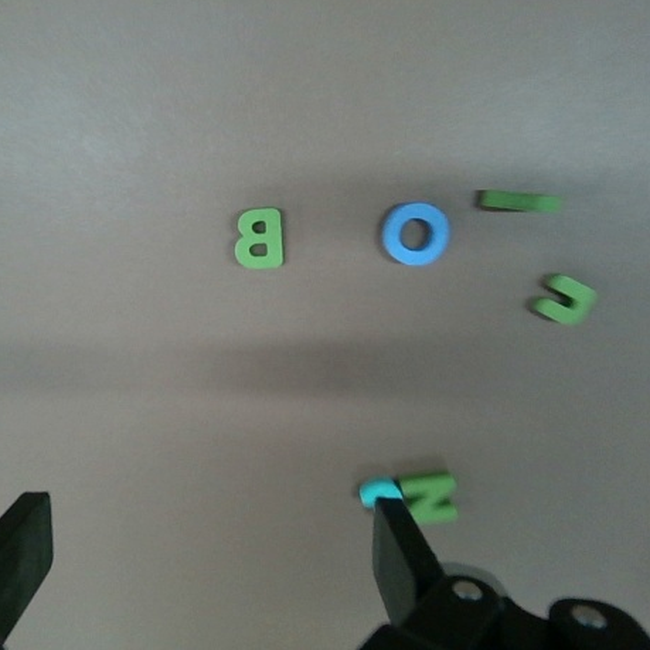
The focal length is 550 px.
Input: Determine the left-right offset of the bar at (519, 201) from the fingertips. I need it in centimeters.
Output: 14.6 centimeters right
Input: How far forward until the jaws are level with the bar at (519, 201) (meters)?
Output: 0.120 meters
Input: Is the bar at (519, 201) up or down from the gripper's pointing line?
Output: up
